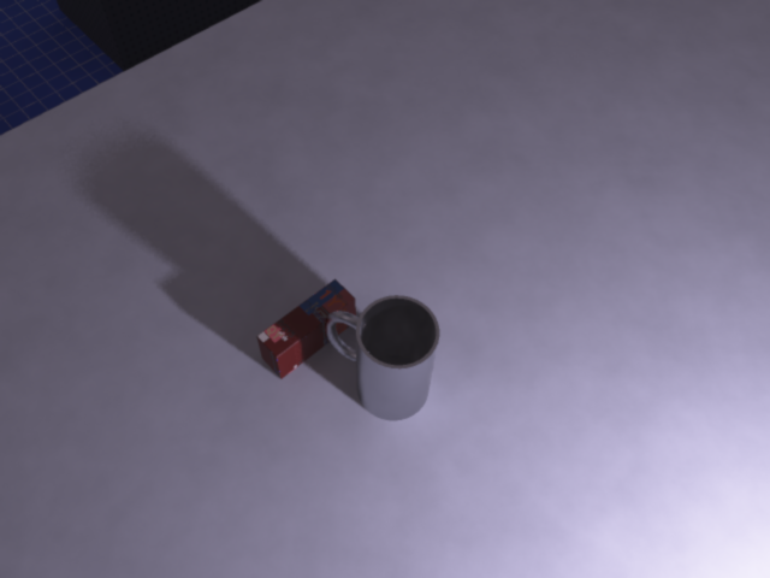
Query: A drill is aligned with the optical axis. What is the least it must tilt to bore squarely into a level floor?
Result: 32 degrees
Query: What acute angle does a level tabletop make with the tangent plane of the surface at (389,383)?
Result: 90 degrees
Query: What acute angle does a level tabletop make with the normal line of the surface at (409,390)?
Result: 0 degrees
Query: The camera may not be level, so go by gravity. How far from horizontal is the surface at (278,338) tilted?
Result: 0 degrees
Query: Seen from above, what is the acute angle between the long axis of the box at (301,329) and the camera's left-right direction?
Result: 43 degrees
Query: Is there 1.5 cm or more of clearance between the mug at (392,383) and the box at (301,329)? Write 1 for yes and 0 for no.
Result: 0
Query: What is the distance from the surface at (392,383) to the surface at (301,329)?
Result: 11.3 cm
